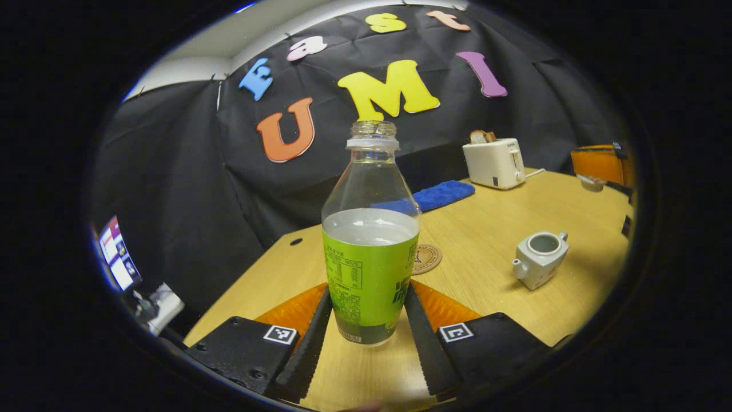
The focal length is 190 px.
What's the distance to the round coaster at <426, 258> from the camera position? 0.276 m
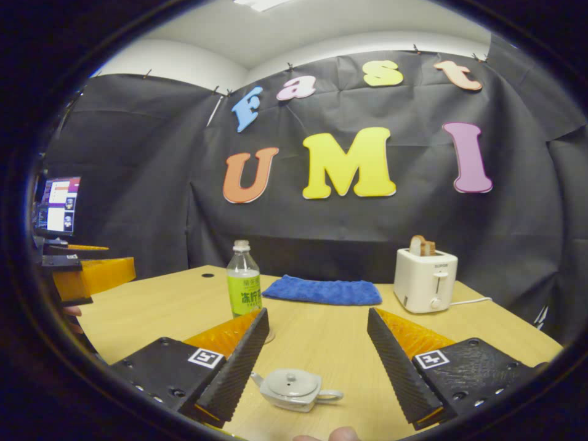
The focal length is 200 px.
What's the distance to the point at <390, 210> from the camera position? 0.601 m
